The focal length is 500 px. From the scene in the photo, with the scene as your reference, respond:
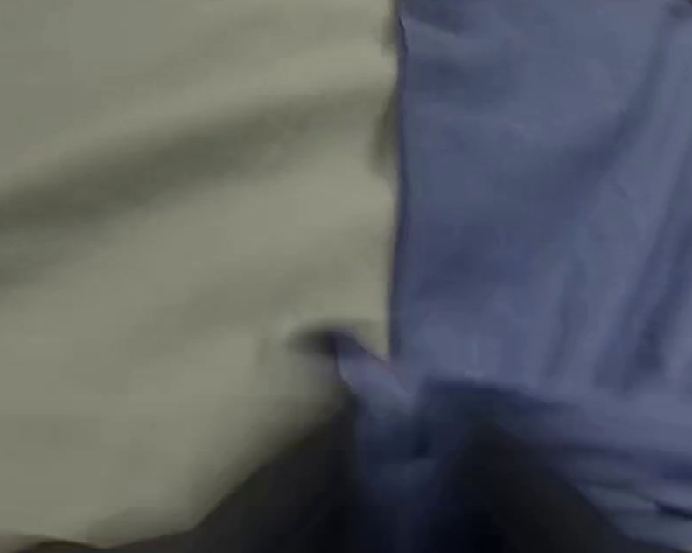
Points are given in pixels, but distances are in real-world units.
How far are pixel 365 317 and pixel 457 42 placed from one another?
12.5 centimetres

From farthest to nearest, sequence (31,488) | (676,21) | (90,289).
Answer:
(676,21), (90,289), (31,488)

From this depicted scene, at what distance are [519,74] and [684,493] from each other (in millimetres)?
178

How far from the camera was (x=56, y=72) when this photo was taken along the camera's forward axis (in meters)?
0.131

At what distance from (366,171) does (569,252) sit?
7.7 centimetres

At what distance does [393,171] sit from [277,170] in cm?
3.7

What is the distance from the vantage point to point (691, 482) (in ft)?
0.449

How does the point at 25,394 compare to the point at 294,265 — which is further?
the point at 294,265

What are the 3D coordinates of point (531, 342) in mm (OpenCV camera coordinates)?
(54, 21, 141)

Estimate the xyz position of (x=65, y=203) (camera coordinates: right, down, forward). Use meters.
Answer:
(-0.074, -0.016, 0.118)

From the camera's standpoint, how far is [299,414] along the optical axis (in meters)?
0.118

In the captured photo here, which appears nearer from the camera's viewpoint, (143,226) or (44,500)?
(44,500)

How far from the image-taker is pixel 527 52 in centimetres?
19.8

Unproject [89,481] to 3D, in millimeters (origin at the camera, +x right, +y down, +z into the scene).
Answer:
(-57, 47, 98)

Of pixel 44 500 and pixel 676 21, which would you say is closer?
pixel 44 500

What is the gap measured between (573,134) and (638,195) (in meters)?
0.040

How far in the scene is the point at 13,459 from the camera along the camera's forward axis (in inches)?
3.69

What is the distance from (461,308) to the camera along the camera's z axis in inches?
5.59

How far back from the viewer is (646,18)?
26.0 cm

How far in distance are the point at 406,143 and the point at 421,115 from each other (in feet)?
0.047

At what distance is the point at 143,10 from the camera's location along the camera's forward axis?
0.489 ft

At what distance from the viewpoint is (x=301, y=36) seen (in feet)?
0.536

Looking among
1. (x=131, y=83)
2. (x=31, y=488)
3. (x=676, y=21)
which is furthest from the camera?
(x=676, y=21)
